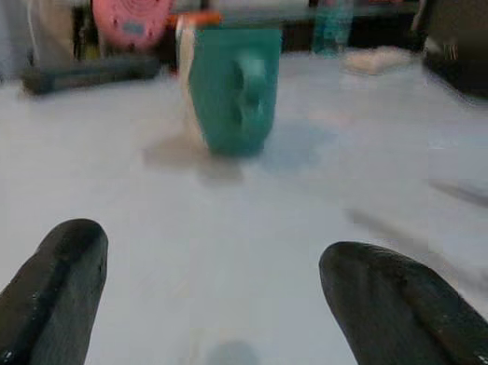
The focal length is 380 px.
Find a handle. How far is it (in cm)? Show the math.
Pixel: (250, 64)
Opposite edges: (251, 53), (251, 133)
Apparent size = 133 - 53 = 80 px
Actual size ≈ 5.8 cm
Depth = focal length · actual size / apparent size = 380 · 5.8 / 80 = 27.6 cm
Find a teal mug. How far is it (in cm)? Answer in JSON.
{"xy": [228, 64], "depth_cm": 26.7}
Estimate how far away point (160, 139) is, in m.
0.37
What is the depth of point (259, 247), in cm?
22.0
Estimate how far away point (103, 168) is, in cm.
31.7
